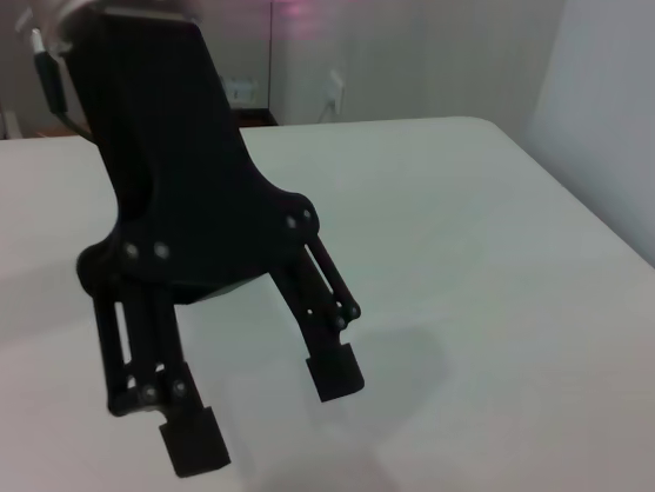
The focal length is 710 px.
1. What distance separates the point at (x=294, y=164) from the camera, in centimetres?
Maybe 63.1 cm.
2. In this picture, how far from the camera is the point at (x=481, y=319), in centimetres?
Looks like 49.1 cm.
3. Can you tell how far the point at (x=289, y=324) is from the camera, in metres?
Roughly 0.464 m from the viewpoint.
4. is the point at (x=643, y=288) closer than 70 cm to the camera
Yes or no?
Yes
